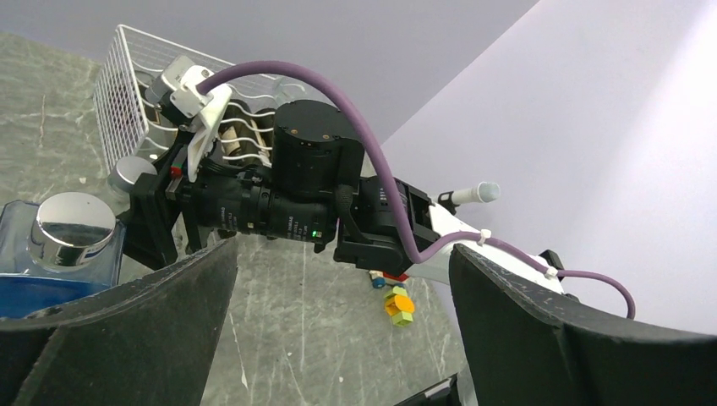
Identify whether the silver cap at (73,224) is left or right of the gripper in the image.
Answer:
Left
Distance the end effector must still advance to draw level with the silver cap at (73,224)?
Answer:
28 mm
